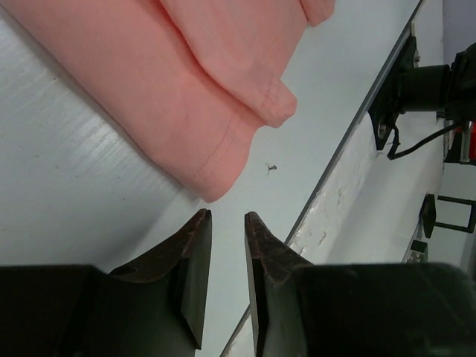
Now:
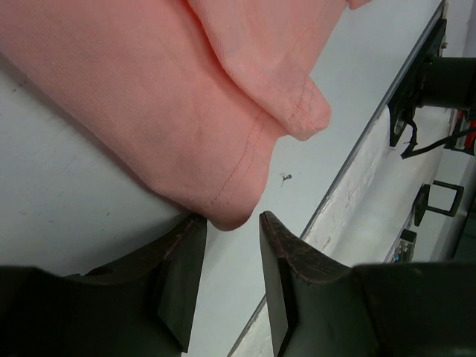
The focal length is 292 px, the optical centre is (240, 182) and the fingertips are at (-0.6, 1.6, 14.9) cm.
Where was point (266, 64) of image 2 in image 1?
[238, 65]
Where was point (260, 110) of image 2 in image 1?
[238, 103]
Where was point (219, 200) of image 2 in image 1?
[205, 170]
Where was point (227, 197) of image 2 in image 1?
[211, 168]
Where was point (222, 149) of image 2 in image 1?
[205, 130]
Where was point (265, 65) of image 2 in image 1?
[236, 66]
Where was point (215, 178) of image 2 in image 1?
[200, 152]
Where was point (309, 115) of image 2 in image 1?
[276, 104]
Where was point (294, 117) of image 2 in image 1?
[265, 105]
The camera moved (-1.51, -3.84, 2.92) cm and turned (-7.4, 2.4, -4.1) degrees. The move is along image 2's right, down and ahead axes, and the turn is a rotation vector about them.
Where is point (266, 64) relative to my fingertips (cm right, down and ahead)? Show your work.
In image 1: (238, 65)
Lens distortion: small
Corrected for the turn = (238, 65) rotated by (7.4, -2.4, 4.1) degrees = (236, 18)
Shift in y = 18 − 64 = -46 px
Pixels from centre = 18 − 182 = -164 px
Depth = (focal length × move down − pixels from centre × move ahead) ÷ shift = (292 × (-3.84) − (-164) × 2.92) ÷ (-46) = (-1121.28 − (-478.88)) ÷ (-46) = -642.4 ÷ (-46) = 14.0 cm
Right of the camera = (x − centre x) × depth ÷ focal length = (266 − 240) × 14.0 ÷ 292 = 1.2 cm
Down from the camera = (y − centre y) × depth ÷ focal length = (64 − 182) × 14.0 ÷ 292 = -5.7 cm
Offset = (right, down, depth) − fingertips = (1.2, -5.7, 14.0) − (-0.6, 1.6, 14.9) = (1.8, -7.3, -0.9) cm
Would closing now pinch that exact spot? no
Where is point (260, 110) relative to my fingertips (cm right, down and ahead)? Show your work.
In image 1: (238, 103)
Lens distortion: small
Corrected for the turn = (238, 103) rotated by (7.4, -2.4, 4.1) degrees = (233, 60)
Shift in y = 60 − 110 = -50 px
Pixels from centre = 60 − 182 = -122 px
Depth = (focal length × move down − pixels from centre × move ahead) ÷ shift = (292 × (-3.84) − (-122) × 2.92) ÷ (-50) = (-1121.28 − (-356.24)) ÷ (-50) = -765.04 ÷ (-50) = 15.3 cm
Right of the camera = (x − centre x) × depth ÷ focal length = (260 − 240) × 15.3 ÷ 292 = 1.0 cm
Down from the camera = (y − centre y) × depth ÷ focal length = (110 − 182) × 15.3 ÷ 292 = -3.8 cm
Offset = (right, down, depth) − fingertips = (1.0, -3.8, 15.3) − (-0.6, 1.6, 14.9) = (1.6, -5.4, 0.4) cm
Would closing now pinch that exact spot? no
